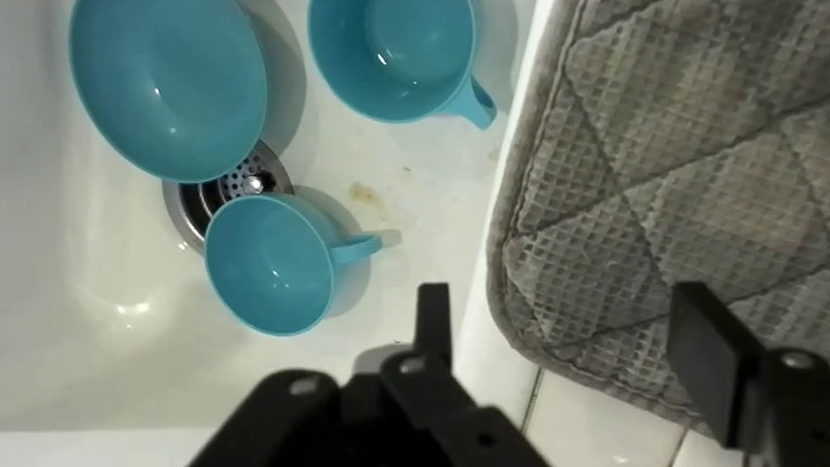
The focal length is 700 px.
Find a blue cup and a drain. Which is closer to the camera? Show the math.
Blue cup: at (389, 15), depth ≈ 41.2 cm
Drain: at (193, 201), depth ≈ 51.8 cm
Comparison: 41.2 < 51.8
Answer: blue cup
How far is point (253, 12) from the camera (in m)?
0.446
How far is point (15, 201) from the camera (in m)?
0.489
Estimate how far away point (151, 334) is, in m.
0.552
